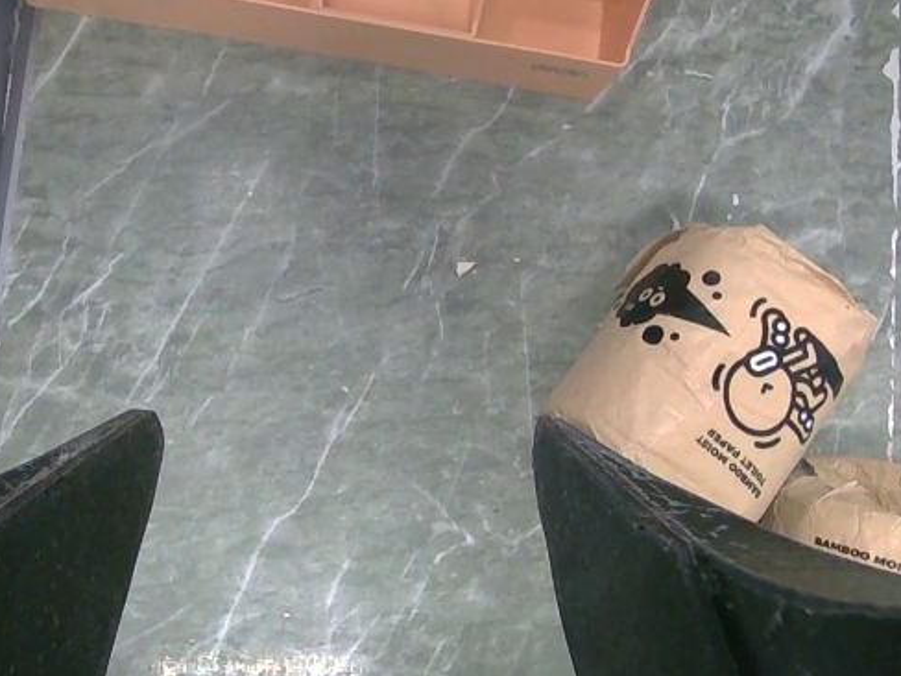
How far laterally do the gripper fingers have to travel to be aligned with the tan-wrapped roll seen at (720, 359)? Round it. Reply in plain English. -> It comes to 15 centimetres to the right.
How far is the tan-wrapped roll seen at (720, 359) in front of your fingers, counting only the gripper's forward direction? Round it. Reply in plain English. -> I'd say 11 centimetres.
